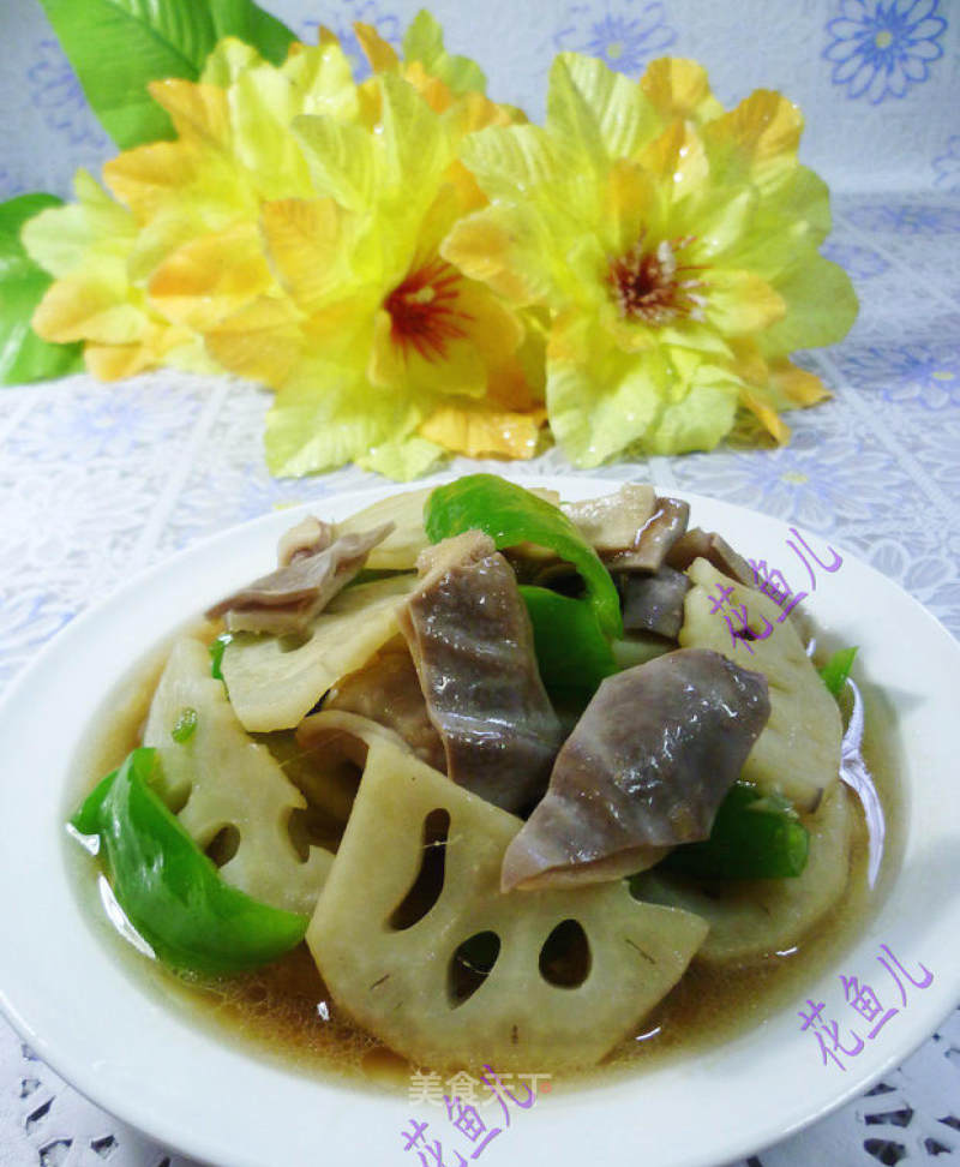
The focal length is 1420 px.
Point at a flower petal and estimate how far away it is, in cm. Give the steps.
Location: (333, 420)
Opposite edges: (265, 434), (418, 410)
Span in pixels = √((418 − 265)² + (434 − 410)²) = 155 px
True span ≈ 5.0 cm
Distance from the camera = focal length × true span ÷ span in pixels = 1420 × 5.0 ÷ 155 = 45.8 cm
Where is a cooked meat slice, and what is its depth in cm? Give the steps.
Location: (480, 672)
Opposite edges: (447, 540), (516, 809)
Span in pixels = √((516 − 447)² + (809 − 540)²) = 278 px
True span ≈ 5.2 cm
Distance from the camera = focal length × true span ÷ span in pixels = 1420 × 5.2 ÷ 278 = 26.6 cm
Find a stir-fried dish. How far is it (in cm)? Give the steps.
Location: (485, 774)
Opposite edges: (77, 811), (839, 744)
Span in pixels = √((839 − 77)² + (811 − 744)²) = 765 px
True span ≈ 14.3 cm
Distance from the camera = focal length × true span ÷ span in pixels = 1420 × 14.3 ÷ 765 = 26.5 cm
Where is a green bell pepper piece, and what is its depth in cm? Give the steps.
Location: (177, 880)
Opposite edges: (95, 789), (253, 967)
Span in pixels = √((253 − 95)² + (967 − 789)²) = 238 px
True span ≈ 4.3 cm
Distance from the camera = focal length × true span ÷ span in pixels = 1420 × 4.3 ÷ 238 = 25.7 cm
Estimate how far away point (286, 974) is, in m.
0.27
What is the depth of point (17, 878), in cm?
26.3
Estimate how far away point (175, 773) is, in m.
0.28
